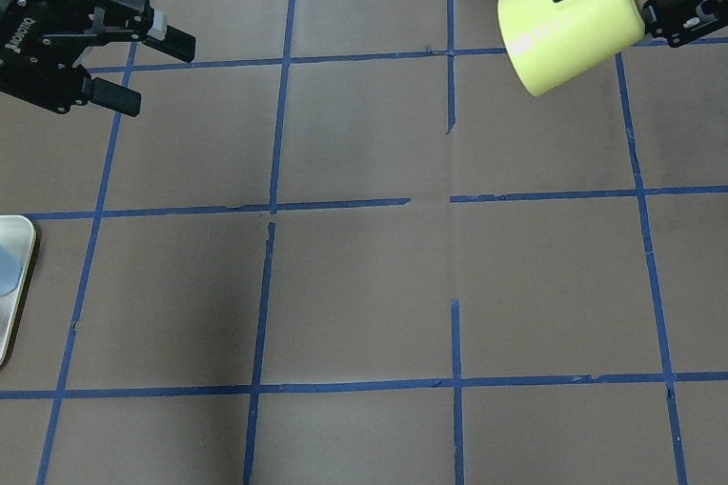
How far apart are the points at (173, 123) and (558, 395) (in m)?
0.648
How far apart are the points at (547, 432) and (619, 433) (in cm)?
8.1
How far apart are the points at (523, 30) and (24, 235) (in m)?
0.778
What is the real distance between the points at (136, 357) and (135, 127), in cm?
33.6
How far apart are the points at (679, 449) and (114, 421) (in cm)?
65.4
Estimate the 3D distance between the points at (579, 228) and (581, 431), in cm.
25.2
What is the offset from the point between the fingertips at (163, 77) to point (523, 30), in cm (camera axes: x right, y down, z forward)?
27.5, -1.5, -8.1
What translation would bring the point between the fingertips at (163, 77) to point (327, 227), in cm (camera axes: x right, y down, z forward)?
7.2, 12.7, 34.8
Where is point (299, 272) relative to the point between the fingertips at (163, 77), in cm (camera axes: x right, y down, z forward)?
3.9, 18.4, 32.9
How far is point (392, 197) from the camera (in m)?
0.893
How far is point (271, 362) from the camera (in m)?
0.807
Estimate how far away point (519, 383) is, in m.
0.778
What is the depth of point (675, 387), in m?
0.771
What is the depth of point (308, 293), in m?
0.840
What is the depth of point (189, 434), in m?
0.774
